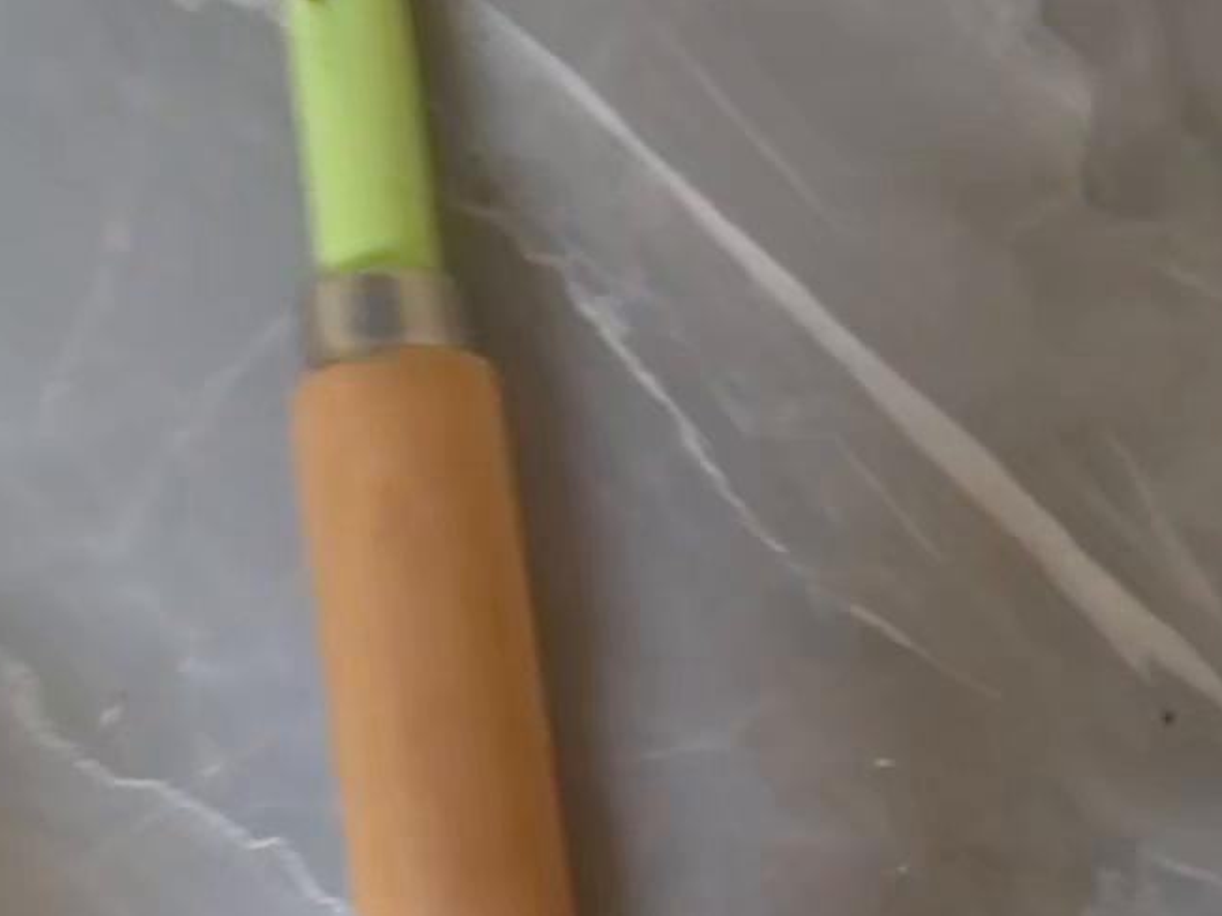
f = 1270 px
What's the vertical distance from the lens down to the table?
150 mm
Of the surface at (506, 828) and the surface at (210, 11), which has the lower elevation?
The surface at (210, 11)
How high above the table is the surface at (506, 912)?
21 mm
